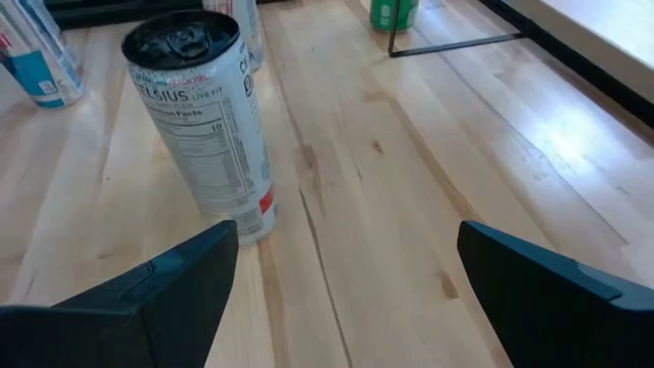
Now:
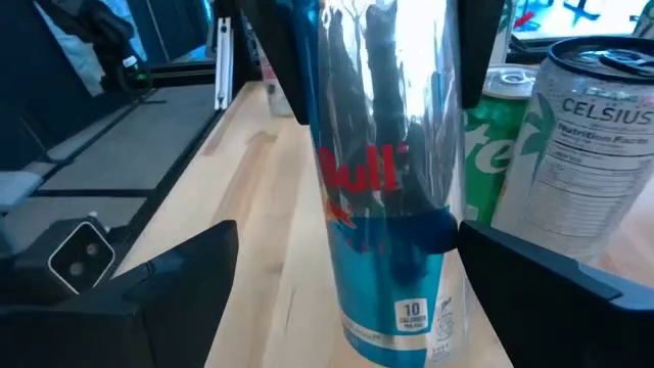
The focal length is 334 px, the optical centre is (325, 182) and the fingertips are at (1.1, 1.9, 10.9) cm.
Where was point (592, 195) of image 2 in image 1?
[202, 156]
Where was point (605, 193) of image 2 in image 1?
[209, 153]
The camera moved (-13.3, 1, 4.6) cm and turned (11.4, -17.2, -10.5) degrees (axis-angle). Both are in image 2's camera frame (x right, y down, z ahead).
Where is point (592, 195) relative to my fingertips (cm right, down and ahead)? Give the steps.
Match in image 1: (202, 156)
Lens distortion: small
With the camera's turn undone = (202, 156) rotated by (-11.4, 17.2, 10.5) degrees = (308, 211)
Parallax in x = 308 − 592 = -284 px
Pixels from centre = 308 − 325 = -17 px
Depth = (focal length × move right − pixels from centre × move ahead) ÷ parallax = (334 × (-13.3) − (-17) × 4.6) ÷ (-284) = (-4442.2 − (-78.2)) ÷ (-284) = -4364 ÷ (-284) = 15.4 cm
Right of the camera ≈ 12.5 cm
Down from the camera ≈ 0.6 cm
From the fingertips = (right, down, depth) − fingertips = (12.5, 0.6, 15.4) − (1.1, 1.9, 10.9) = (11.4, -1.3, 4.5) cm
If I closed now, would that point be between the fingertips? no
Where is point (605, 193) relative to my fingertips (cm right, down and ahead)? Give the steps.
Match in image 1: (209, 153)
Lens distortion: small
With the camera's turn undone = (209, 153) rotated by (-11.4, 17.2, 10.5) degrees = (314, 209)
Parallax in x = 314 − 605 = -291 px
Pixels from centre = 314 − 325 = -11 px
Depth = (focal length × move right − pixels from centre × move ahead) ÷ parallax = (334 × (-13.3) − (-11) × 4.6) ÷ (-291) = (-4442.2 − (-50.6)) ÷ (-291) = -4391.6 ÷ (-291) = 15.1 cm
Right of the camera = (x − centre x) × depth ÷ focal length = (605 − 325) × 15.1 ÷ 334 = 12.7 cm
Down from the camera = (y − centre y) × depth ÷ focal length = (193 − 182) × 15.1 ÷ 334 = 0.5 cm
From the fingertips = (right, down, depth) − fingertips = (12.7, 0.5, 15.1) − (1.1, 1.9, 10.9) = (11.6, -1.4, 4.2) cm
If I closed now, would that point be between the fingertips? no
